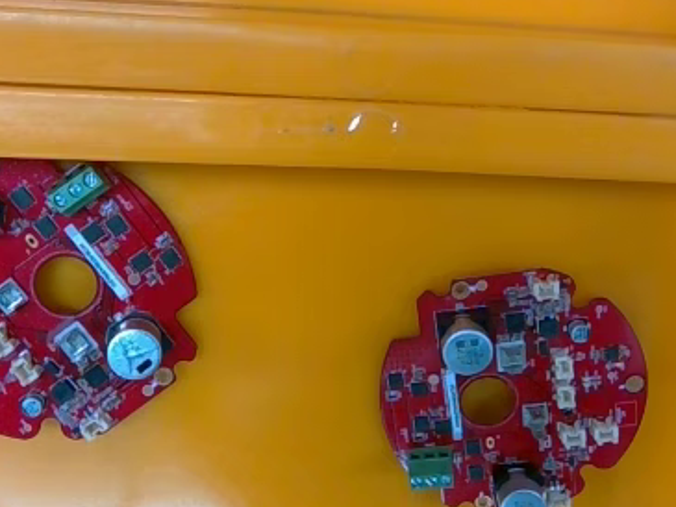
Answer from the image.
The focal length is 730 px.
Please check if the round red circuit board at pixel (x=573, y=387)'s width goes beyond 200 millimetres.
No.
